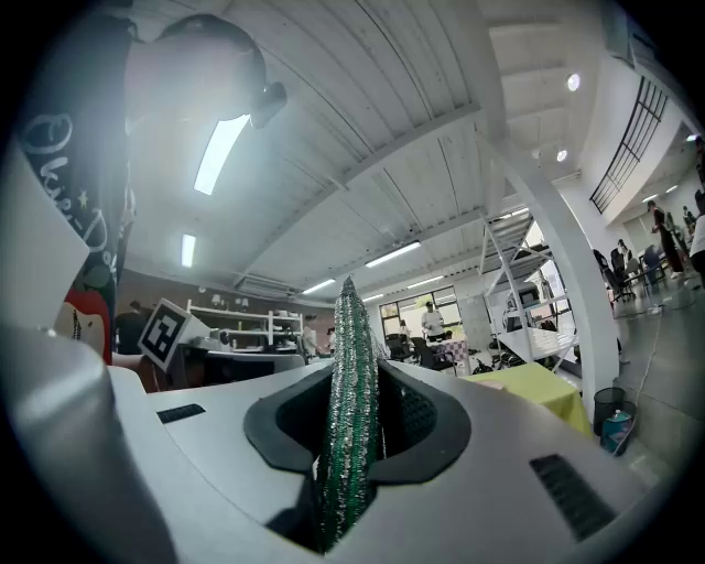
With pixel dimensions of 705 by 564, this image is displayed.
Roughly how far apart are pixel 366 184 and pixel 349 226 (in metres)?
0.906

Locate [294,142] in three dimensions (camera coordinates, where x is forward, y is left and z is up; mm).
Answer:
(1399, 705, 1468)

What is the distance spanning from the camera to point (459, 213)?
2.760 metres

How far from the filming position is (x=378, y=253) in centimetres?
383.7

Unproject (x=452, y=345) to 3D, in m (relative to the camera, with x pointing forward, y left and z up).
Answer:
(2.594, -1.596, -1.136)

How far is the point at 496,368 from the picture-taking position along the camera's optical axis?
100.11 inches

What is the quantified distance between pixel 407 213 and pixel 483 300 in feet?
15.385

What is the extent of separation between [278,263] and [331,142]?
295.1 cm

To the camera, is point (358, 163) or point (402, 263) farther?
point (402, 263)

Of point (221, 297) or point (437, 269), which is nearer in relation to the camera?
point (221, 297)

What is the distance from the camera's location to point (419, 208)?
103.71 inches

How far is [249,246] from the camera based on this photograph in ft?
9.417

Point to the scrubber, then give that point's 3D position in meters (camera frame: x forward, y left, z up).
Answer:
(350, 397), at (0.073, 0.005, -0.058)

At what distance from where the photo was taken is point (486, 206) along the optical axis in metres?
2.488

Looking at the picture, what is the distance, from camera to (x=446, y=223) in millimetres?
2956

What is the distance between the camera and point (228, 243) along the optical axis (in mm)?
2669

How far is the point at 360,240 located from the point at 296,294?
9.165 feet

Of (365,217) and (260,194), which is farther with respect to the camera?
(365,217)
